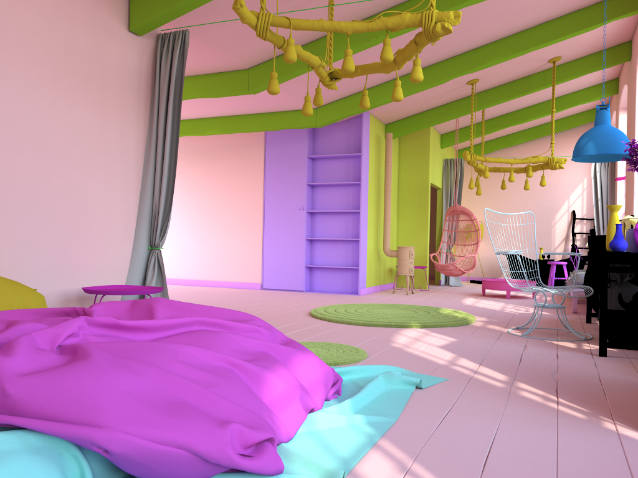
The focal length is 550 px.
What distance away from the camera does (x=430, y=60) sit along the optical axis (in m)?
7.66

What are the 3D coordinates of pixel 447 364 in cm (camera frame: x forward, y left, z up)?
(387, -90, -83)

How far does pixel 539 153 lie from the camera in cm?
1308

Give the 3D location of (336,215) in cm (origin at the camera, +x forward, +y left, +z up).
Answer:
(950, -31, 52)

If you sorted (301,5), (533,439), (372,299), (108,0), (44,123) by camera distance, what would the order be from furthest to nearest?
(372,299), (301,5), (108,0), (44,123), (533,439)

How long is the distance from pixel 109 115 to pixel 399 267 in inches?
235

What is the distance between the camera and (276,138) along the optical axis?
31.8ft

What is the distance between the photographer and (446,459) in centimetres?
212

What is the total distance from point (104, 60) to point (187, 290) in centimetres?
521

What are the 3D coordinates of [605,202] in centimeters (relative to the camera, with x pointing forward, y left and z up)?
(1078, -559, 84)

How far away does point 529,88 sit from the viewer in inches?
363

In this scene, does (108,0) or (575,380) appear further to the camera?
(108,0)

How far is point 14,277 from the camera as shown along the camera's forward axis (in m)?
3.88

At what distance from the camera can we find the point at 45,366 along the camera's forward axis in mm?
1888

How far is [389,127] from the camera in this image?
10169mm

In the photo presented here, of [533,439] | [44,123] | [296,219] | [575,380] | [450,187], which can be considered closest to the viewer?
[533,439]

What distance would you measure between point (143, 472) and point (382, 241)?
8695mm

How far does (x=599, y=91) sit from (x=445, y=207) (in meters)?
3.67

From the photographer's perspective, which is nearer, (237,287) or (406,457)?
(406,457)

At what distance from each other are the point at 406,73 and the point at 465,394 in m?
5.89

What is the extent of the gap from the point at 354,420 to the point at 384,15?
190 inches

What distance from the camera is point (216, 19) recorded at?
215 inches

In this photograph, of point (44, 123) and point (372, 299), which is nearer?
point (44, 123)
